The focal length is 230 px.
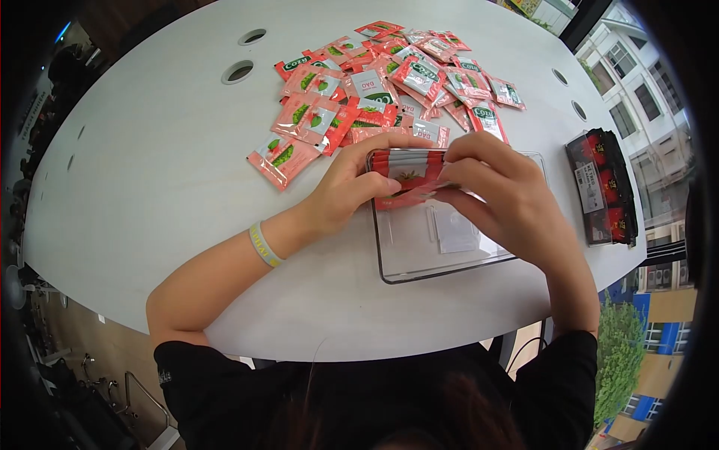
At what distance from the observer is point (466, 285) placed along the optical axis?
0.236 meters

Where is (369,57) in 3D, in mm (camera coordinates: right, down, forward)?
(24, -275, 286)

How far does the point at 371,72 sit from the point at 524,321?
40.6cm

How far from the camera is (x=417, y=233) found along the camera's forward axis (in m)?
0.253

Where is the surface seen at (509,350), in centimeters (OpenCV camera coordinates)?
(38.9, 29.8, 41.8)

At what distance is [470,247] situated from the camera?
251 mm

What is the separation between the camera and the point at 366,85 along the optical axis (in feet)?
0.865

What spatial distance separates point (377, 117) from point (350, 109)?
35 mm

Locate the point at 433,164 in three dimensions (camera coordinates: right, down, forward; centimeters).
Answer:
(6.9, -5.8, 18.4)

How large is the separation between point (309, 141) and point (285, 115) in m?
0.061

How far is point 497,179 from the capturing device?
0.116m

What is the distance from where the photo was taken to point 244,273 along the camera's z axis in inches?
7.85

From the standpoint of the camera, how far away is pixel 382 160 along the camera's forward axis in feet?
0.597

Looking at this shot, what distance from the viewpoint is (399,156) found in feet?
0.600

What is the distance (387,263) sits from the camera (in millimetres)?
244
